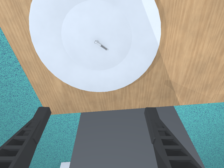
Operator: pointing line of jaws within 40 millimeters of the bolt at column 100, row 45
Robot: yes
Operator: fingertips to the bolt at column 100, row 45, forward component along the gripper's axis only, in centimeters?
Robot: 19.1
